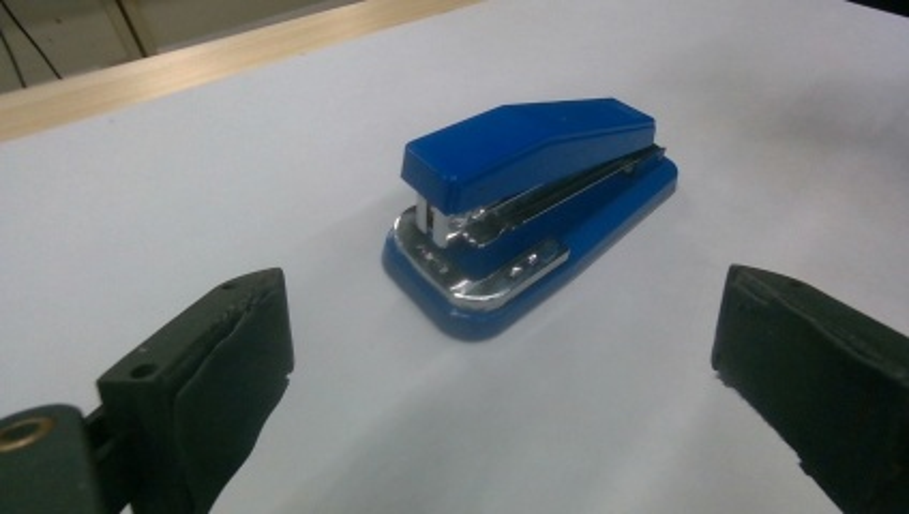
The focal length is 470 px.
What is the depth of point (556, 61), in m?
0.29
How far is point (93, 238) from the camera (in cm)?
18.1
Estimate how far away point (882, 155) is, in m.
0.24
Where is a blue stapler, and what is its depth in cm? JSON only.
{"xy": [539, 176], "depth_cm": 15.1}
